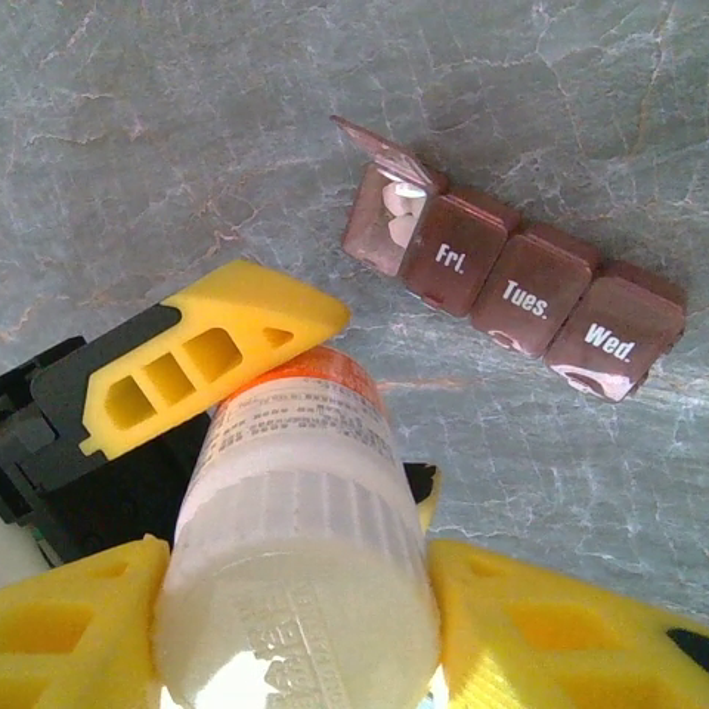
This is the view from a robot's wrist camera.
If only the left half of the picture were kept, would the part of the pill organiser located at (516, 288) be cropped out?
yes
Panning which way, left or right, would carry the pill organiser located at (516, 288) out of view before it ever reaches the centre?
left
